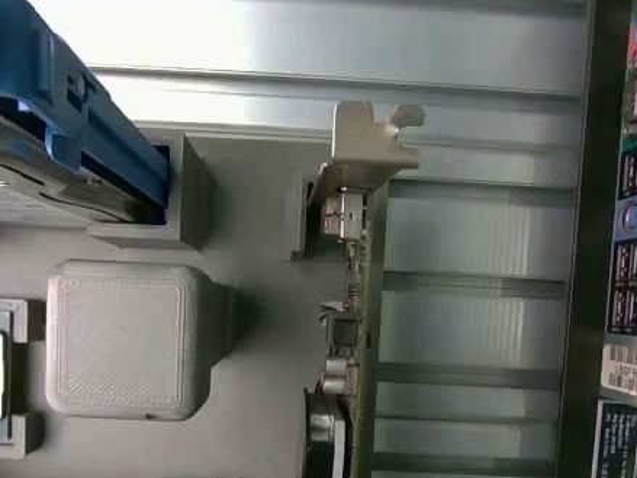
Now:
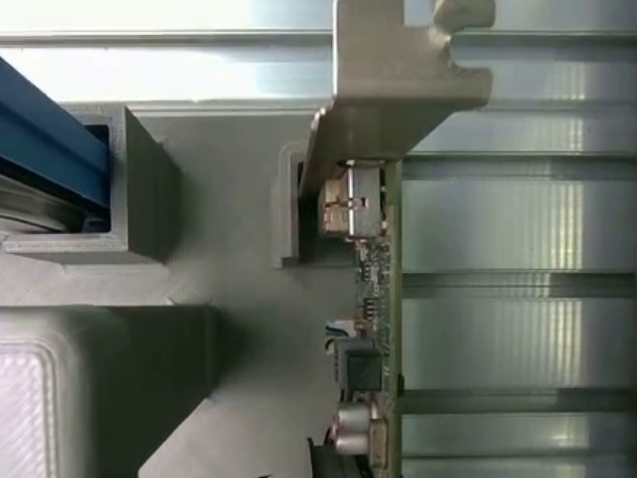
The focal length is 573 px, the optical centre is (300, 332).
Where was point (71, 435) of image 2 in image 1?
[190, 327]
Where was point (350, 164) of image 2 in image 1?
[343, 190]
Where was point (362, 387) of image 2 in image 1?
[343, 342]
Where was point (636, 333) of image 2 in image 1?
[563, 327]
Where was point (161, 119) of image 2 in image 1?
[203, 139]
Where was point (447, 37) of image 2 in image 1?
[397, 129]
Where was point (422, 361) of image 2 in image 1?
[396, 340]
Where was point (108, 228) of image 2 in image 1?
[164, 222]
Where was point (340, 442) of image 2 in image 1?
[326, 384]
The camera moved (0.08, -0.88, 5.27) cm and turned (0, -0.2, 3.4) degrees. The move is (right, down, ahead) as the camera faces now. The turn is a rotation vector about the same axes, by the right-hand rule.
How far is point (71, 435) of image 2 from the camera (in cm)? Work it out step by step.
Same point in image 1: (190, 327)
Lens distortion: small
Without the rotation = (190, 327) rotated by (0, 0.2, -3.4) degrees = (192, 333)
Shift in x = 192 - 71 = 121 px
Pixels from centre = 192 - 300 = -108 px
Depth = (focal length * move right - pixels from centre * move ahead) / shift = (573 * 0.08 - (-108) * 5.27) / 121 = (45.84 - (-569.16)) / 121 = 615 / 121 = 5.1 cm
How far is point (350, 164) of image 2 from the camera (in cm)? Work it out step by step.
Same point in image 1: (343, 190)
Lens distortion: small
Without the rotation = (343, 190) rotated by (0, 0.2, -3.4) degrees = (337, 188)
Shift in y = 188 - 164 = 24 px
Pixels from centre = 188 - 332 = -144 px
Depth = (focal length * move down - pixels from centre * move ahead) / shift = (573 * (-0.88) - (-144) * 5.27) / 24 = (-504.24 - (-758.88)) / 24 = 254.64 / 24 = 10.6 cm
